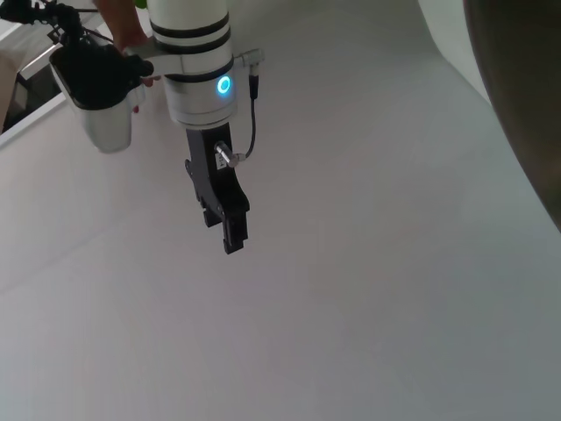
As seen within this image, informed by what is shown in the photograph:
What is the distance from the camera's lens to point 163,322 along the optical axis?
0.63 m

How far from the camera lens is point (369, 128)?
0.66m

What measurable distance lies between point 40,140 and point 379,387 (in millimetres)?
620

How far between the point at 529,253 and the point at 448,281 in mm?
83

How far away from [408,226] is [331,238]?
3.35 inches

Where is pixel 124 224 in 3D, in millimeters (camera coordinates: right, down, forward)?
(-200, 16, 710)

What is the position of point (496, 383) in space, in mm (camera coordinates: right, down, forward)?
(205, 158, 498)

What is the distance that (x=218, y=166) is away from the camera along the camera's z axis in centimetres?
43.5

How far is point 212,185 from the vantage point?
44.3 cm

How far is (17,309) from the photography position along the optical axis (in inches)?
27.71

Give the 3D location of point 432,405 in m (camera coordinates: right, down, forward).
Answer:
(0.148, 0.181, 0.505)

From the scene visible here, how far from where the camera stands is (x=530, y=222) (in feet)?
1.81

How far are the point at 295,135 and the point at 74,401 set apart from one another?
41.4cm

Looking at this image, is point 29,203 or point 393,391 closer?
point 393,391

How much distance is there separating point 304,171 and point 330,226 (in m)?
0.08

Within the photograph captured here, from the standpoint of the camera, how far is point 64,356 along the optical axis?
650 millimetres

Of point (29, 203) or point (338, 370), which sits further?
point (29, 203)

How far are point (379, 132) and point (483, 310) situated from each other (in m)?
0.24

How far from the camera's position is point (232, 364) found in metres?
0.58

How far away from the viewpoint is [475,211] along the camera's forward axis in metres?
0.57
